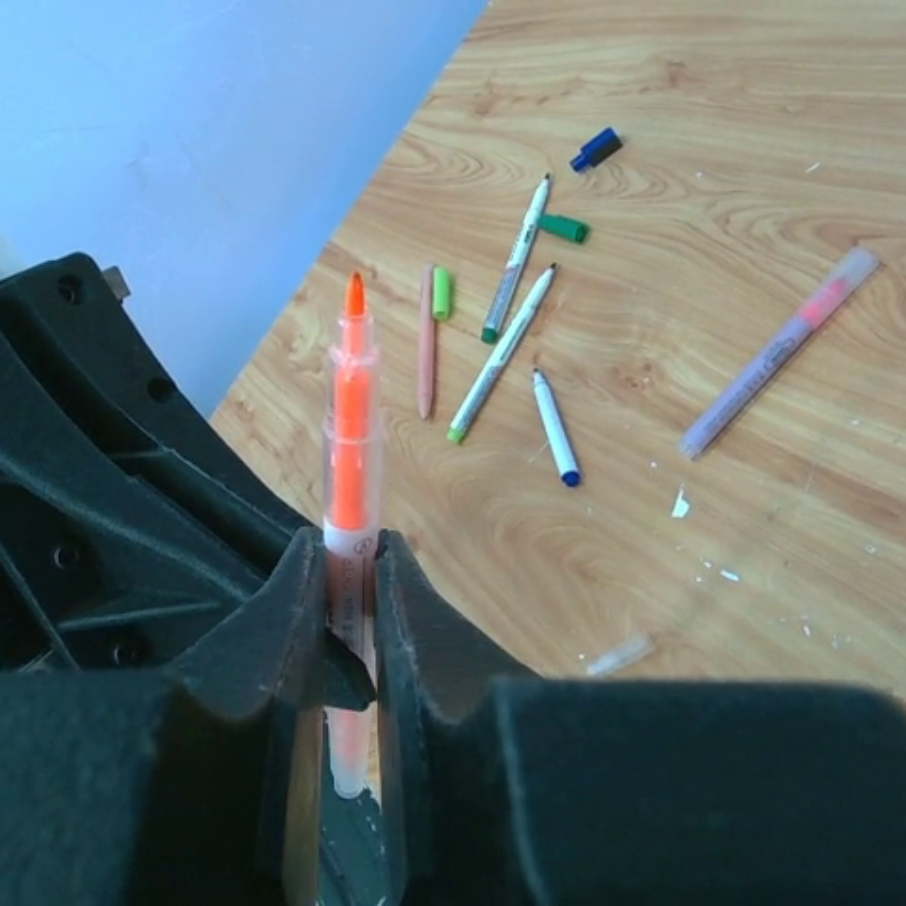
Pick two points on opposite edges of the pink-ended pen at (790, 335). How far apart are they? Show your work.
True size ≈ 11.9 cm
Edges: (681, 451), (869, 253)
Size in the image = sqrt((869 - 681)^2 + (451 - 253)^2) = 273 px
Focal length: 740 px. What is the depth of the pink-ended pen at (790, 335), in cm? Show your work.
Distance = focal length * true size / size in the image = 740 * 11.9 / 273 = 32.3 cm
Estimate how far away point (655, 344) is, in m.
0.40
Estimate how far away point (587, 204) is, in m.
0.48
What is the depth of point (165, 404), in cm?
17.3
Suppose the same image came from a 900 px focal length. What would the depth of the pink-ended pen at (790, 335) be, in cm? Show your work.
Distance = focal length * true size / size in the image = 900 * 11.9 / 273 = 39.2 cm
